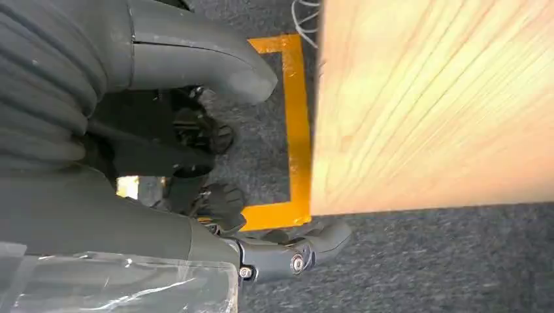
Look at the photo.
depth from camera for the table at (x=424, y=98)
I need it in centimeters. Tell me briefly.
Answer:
The table at (x=424, y=98) is at a depth of 19.9 centimeters.
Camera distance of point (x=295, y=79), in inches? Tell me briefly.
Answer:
Along the camera's viewing axis, point (x=295, y=79) is 36.3 inches out.
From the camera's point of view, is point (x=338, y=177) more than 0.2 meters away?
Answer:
Yes
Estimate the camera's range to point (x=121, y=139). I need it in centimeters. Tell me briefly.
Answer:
The depth of point (x=121, y=139) is 26.0 centimeters.
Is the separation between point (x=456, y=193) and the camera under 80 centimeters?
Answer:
Yes
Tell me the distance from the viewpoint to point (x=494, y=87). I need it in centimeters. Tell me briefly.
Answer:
Point (x=494, y=87) appears at a camera distance of 18.9 centimeters.
